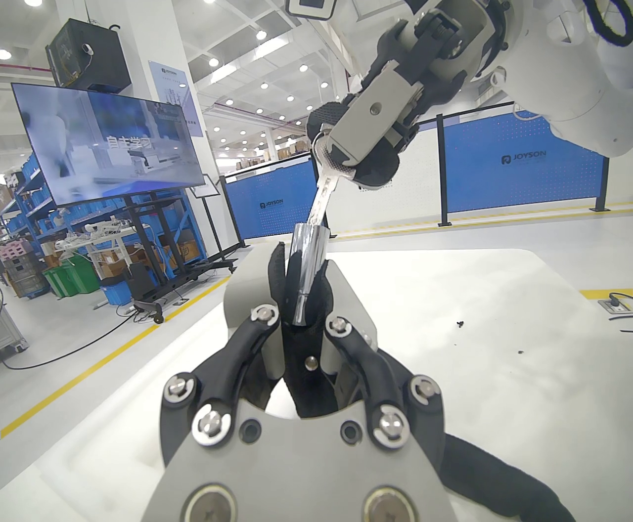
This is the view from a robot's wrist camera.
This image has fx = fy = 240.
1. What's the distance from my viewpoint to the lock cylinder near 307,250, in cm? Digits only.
12.3
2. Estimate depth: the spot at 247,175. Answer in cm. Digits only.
362.4
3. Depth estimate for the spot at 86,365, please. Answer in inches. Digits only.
60.2
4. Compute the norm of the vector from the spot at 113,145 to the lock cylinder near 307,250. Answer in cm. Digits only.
247.4
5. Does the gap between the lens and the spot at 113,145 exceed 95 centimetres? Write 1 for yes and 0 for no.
1
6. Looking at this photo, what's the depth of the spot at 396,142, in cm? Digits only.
14.1
